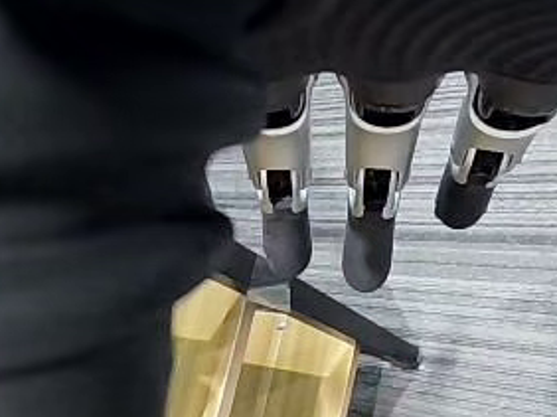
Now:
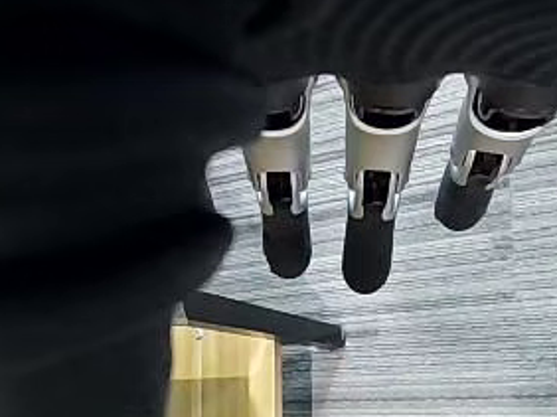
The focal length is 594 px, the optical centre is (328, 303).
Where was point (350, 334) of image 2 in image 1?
[426, 359]
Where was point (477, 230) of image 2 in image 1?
out of view
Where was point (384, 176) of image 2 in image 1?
on the gripper
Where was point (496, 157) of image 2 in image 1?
on the gripper
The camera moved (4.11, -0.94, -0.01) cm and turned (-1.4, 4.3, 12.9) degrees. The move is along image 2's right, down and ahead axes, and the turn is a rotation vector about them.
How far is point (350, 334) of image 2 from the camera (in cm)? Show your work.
Match in image 1: (426, 359)
Lens distortion: small
Corrected for the turn = (426, 359) rotated by (1.4, -4.3, -12.9) degrees = (389, 326)
Disparity in x = 389 - 350 = 39 px
Pixels from centre = 389 - 328 = 61 px
Depth = (focal length · move right - pixels from centre · move ahead) / disparity = (594 · 4.11 - 61 · (-0.01)) / 39 = (2441.34 - (-0.61)) / 39 = 2441.95 / 39 = 62.6 cm
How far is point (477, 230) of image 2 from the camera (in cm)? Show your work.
Match in image 1: out of view, so can't triangulate
Depth ≈ 58.8 cm
